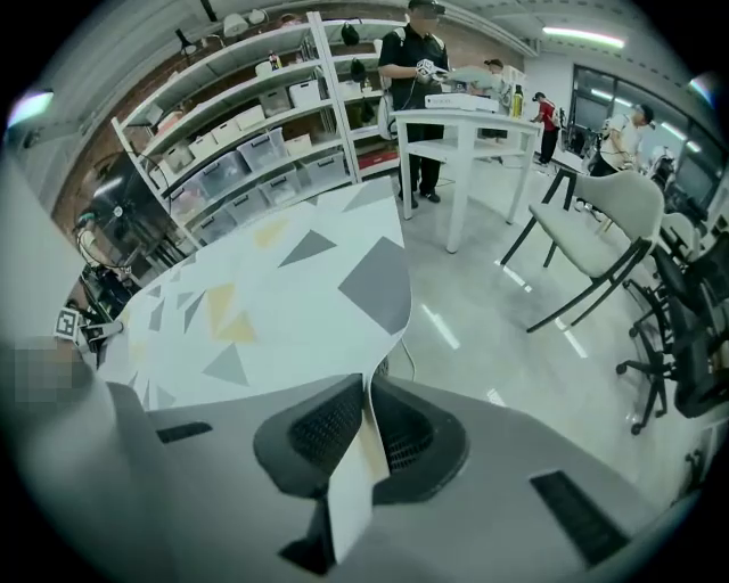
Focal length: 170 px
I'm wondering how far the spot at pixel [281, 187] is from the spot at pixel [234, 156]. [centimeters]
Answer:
approximately 56.1 cm
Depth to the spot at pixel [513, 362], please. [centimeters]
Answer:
approximately 67.3 cm
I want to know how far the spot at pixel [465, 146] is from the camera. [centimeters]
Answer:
approximately 54.7 cm
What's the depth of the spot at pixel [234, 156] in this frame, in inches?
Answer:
approximately 41.9 in
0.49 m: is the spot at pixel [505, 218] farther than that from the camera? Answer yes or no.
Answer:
yes
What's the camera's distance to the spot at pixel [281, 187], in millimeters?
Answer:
approximately 1507 mm
